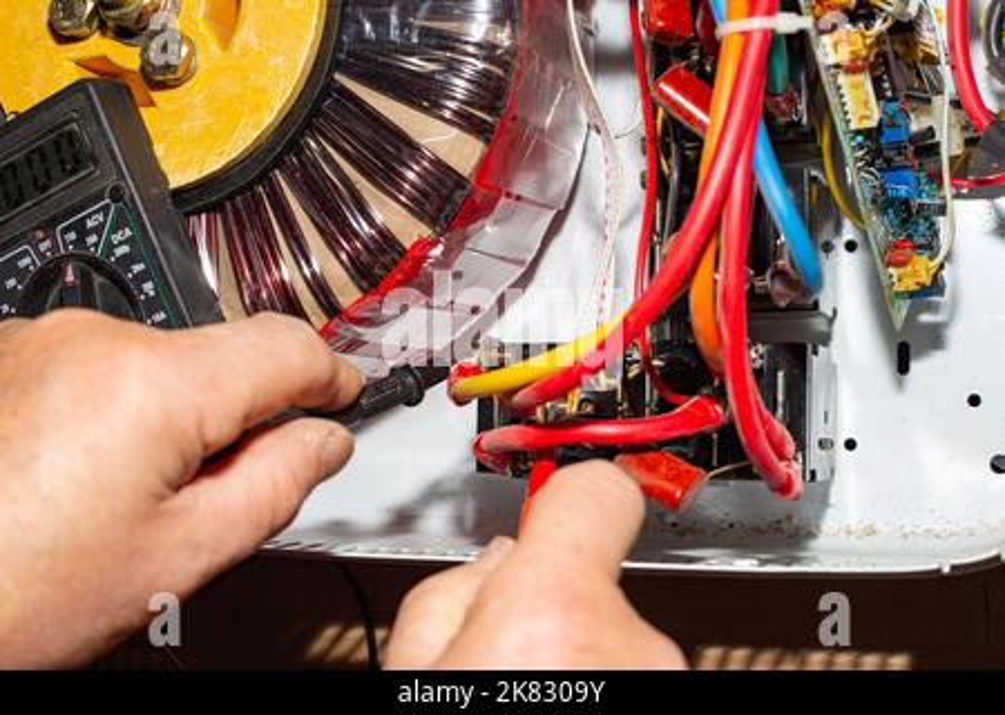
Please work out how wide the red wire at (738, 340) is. 5 mm.
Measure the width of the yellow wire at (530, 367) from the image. 5 mm.
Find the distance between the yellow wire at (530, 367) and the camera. 459 mm.
